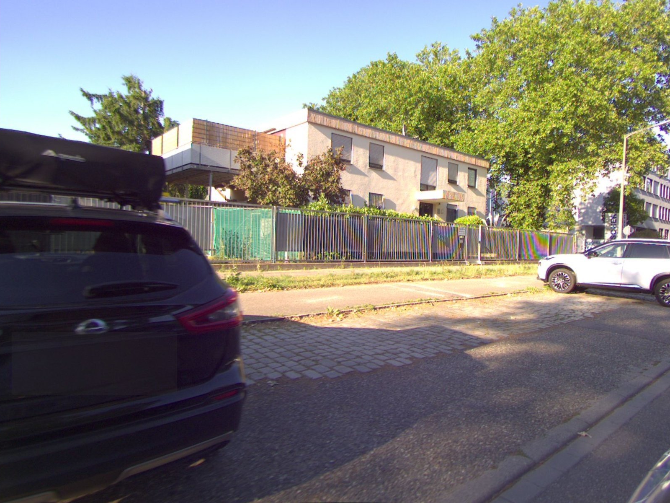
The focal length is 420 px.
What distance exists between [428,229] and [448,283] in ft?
24.0

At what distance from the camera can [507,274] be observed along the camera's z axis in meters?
16.0

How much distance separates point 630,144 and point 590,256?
61.1 feet

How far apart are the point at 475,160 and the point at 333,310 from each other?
25.6 meters

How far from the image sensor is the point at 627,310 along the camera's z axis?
9.14 metres

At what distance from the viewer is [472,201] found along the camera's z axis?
29852mm

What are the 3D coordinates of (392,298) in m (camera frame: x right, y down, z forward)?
(1.26, 0.98, 9.06)

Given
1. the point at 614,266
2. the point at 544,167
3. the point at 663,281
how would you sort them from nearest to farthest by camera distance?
the point at 663,281 < the point at 614,266 < the point at 544,167

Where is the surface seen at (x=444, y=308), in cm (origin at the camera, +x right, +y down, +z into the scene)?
(226, 113, 854)

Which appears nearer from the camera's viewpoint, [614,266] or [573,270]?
[614,266]

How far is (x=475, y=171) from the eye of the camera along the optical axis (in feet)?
99.1

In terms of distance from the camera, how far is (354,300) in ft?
28.0

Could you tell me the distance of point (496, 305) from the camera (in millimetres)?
9330

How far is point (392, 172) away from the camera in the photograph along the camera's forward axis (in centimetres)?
2451

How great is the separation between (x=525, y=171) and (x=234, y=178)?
26.0m

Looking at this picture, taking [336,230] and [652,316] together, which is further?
[336,230]

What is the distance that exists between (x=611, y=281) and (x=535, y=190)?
68.9ft

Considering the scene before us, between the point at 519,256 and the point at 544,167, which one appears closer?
the point at 519,256

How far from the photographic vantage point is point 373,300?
861cm

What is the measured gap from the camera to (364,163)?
906 inches

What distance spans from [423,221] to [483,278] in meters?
5.73

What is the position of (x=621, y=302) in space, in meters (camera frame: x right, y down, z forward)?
(7.10, 1.20, 10.15)

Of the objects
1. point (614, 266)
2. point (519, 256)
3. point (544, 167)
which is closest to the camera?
point (614, 266)
